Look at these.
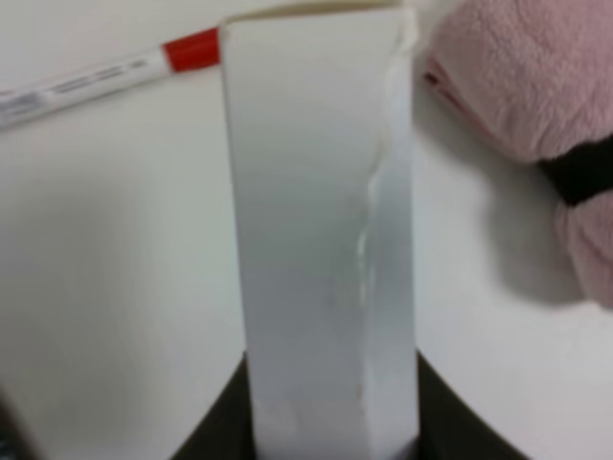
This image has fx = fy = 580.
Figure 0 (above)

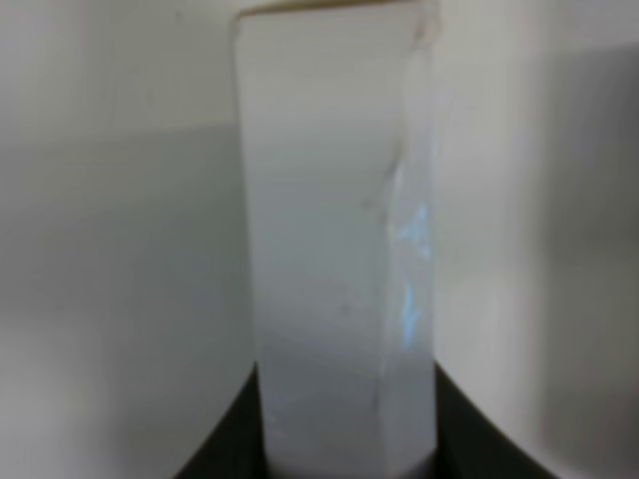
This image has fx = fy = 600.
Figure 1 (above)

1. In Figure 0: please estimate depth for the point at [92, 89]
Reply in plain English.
Looks like 11.3 in.
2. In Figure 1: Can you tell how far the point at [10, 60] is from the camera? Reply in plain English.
6.6 in or so.
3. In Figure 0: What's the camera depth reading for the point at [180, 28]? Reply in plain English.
It's 11.2 in away.
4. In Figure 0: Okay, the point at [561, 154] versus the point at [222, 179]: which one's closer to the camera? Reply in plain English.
The point at [561, 154], I think.
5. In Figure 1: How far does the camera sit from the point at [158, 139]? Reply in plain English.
About 6.7 in from the camera.
